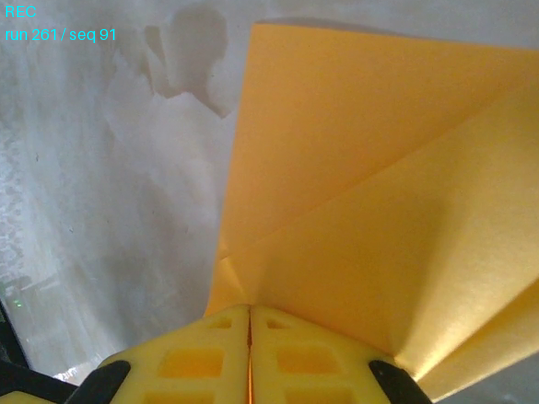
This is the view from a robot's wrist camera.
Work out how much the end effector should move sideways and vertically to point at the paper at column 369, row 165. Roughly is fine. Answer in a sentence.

2 cm to the right and 5 cm up should do it.

